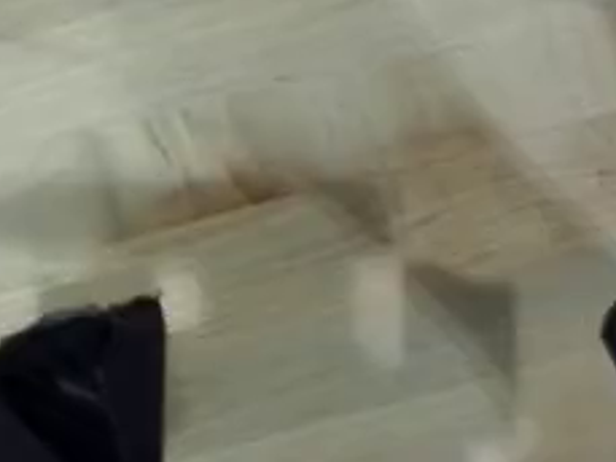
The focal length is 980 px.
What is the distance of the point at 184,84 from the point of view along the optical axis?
1.298ft

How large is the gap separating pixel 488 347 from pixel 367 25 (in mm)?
140

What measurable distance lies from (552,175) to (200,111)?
146 millimetres

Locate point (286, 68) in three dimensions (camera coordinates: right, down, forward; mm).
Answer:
(-10, -66, 403)

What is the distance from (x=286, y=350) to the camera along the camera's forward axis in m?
0.40

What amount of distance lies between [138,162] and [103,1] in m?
0.07

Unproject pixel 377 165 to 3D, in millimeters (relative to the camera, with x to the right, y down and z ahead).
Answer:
(27, -27, 407)

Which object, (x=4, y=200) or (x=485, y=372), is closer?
(x=4, y=200)

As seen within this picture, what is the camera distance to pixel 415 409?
0.41 m

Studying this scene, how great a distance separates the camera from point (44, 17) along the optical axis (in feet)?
1.27

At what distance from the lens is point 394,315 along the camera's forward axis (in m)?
0.41

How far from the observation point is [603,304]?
1.380 feet

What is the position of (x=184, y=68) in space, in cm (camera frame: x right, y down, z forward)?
(-5.1, -6.6, 39.6)

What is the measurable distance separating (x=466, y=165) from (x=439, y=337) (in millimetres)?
71

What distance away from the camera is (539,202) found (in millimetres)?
418

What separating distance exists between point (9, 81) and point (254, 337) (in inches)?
5.62

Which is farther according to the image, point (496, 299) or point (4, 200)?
point (496, 299)

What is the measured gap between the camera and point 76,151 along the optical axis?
1.268 feet

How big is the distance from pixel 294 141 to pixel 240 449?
0.13 meters

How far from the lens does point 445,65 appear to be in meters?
0.41
